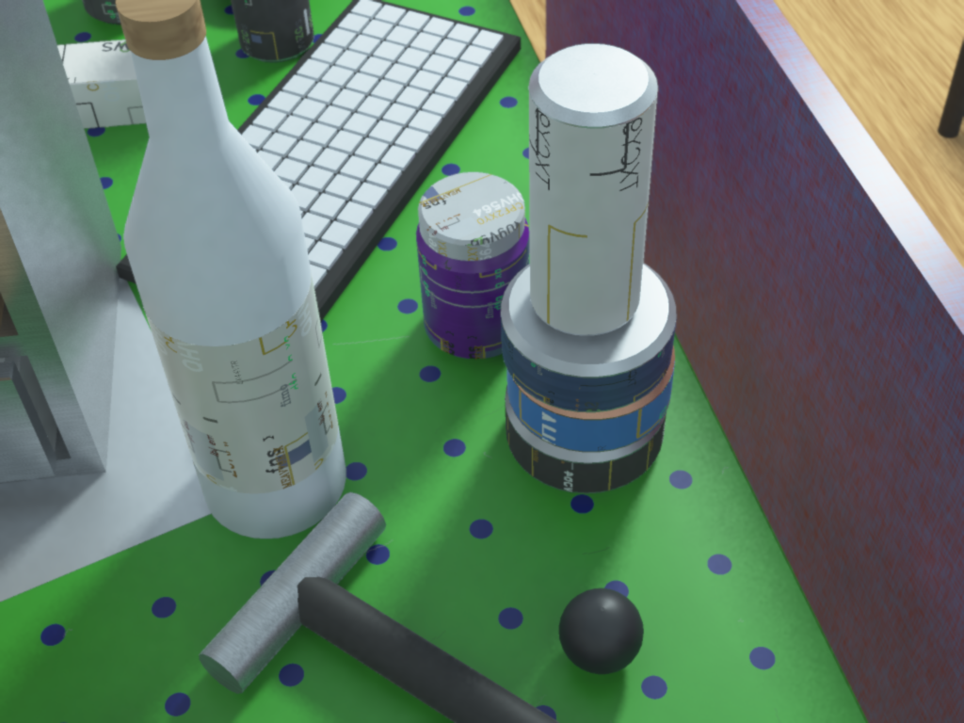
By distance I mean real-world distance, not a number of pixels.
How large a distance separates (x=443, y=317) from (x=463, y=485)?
0.313 ft

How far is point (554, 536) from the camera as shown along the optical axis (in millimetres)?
708

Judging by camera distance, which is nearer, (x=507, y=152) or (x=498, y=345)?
(x=498, y=345)

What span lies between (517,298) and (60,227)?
236 millimetres

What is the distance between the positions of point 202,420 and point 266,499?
0.208 feet

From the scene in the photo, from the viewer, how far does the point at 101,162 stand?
0.908 metres

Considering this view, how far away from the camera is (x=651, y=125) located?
574mm

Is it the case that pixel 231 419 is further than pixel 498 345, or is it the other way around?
pixel 498 345

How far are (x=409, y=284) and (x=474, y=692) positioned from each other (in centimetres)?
28.4

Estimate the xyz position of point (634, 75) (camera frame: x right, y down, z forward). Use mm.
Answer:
(63, -117, 569)

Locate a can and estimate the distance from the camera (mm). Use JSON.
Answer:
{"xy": [589, 185], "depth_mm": 579}

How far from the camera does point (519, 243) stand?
2.417ft

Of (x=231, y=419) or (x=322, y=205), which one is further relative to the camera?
(x=322, y=205)

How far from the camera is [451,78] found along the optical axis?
36.64 inches

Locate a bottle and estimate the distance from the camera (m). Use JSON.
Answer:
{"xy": [228, 291], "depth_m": 0.574}

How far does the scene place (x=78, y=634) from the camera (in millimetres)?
679

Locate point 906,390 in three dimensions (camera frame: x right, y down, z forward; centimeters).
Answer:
(21.3, 1.4, 69.6)

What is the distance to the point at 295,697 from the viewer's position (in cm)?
65.3

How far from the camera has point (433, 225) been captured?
72.3 centimetres
